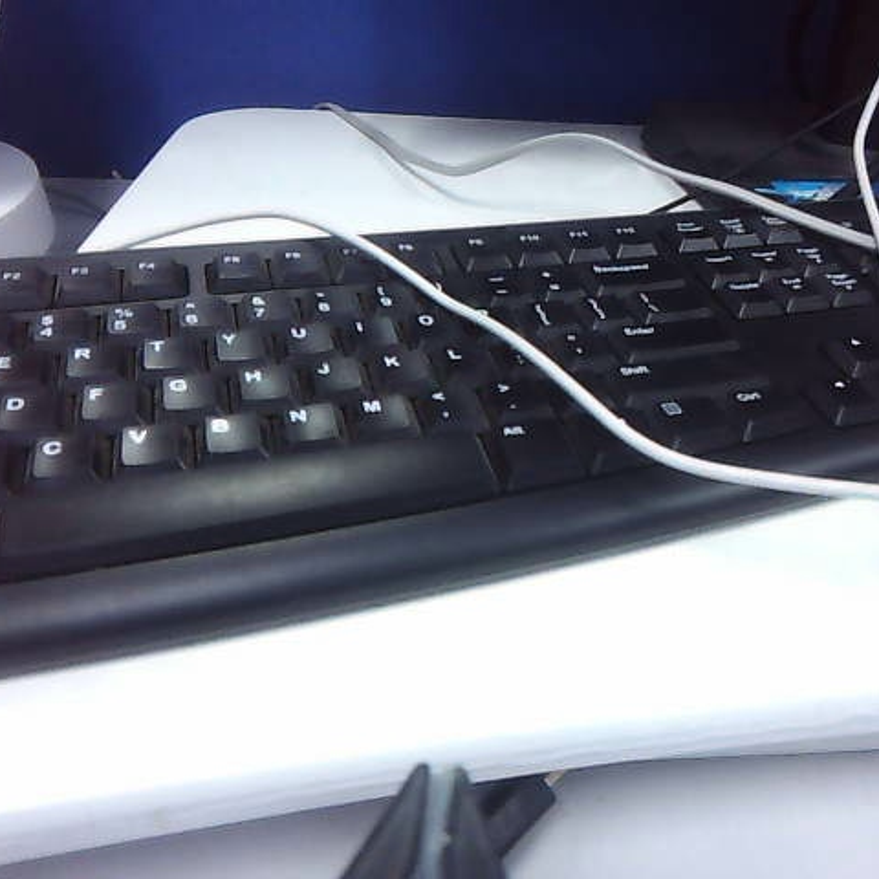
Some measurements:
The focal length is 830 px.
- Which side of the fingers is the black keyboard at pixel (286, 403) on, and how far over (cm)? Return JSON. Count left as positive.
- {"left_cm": 5.3}
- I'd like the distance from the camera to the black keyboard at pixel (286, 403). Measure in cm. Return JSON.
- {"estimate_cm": 21.7}
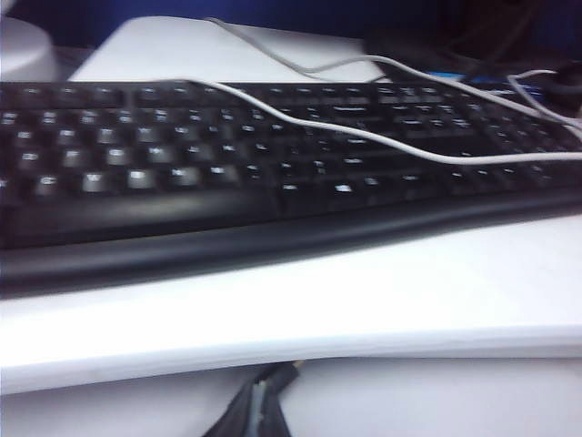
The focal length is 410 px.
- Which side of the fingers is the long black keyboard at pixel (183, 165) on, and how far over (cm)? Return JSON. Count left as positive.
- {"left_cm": 5.0}
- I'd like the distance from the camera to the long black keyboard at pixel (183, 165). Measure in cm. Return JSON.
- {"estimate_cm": 20.8}
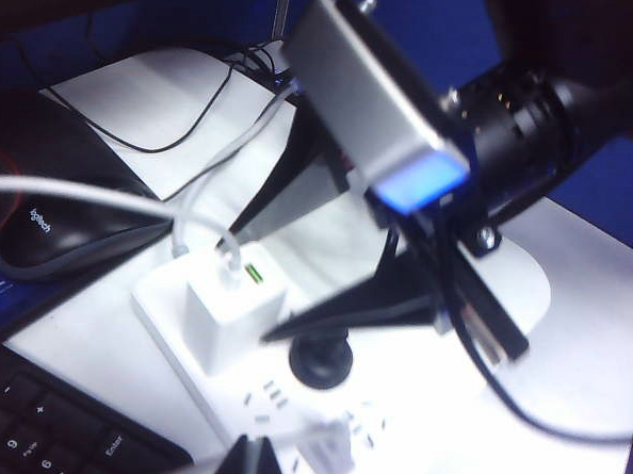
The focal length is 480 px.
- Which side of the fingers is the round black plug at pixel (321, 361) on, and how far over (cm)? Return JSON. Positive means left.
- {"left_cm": -2.0}
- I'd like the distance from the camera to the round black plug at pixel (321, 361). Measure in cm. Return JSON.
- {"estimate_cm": 28.0}
